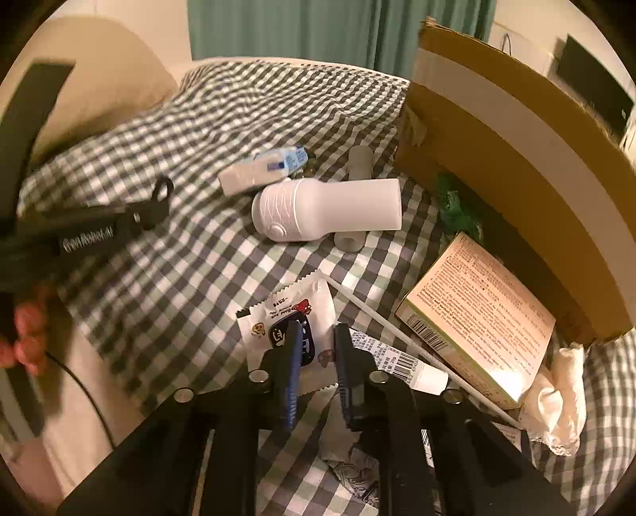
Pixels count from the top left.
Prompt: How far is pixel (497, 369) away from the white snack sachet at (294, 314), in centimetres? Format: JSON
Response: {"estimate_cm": 12.0}

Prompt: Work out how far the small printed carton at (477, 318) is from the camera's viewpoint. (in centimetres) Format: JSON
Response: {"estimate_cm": 11.7}

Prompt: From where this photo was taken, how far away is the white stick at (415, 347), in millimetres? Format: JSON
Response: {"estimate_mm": 137}

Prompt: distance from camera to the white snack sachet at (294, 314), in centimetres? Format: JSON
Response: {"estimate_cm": 13.0}

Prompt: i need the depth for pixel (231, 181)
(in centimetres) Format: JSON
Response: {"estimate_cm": 15.9}

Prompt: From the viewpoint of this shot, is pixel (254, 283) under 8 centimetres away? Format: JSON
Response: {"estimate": false}

